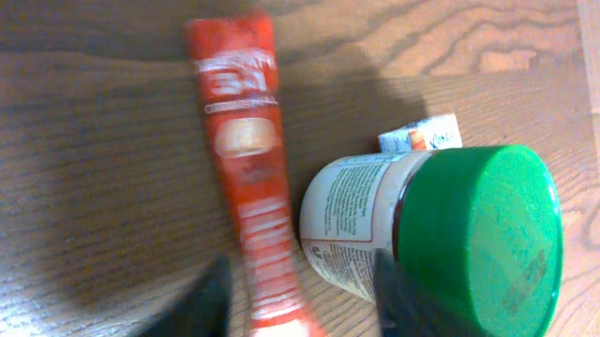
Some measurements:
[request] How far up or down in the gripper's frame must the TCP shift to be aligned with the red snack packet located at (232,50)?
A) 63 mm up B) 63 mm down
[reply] A) 63 mm up
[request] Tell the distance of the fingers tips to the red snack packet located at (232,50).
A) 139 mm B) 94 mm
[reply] B) 94 mm
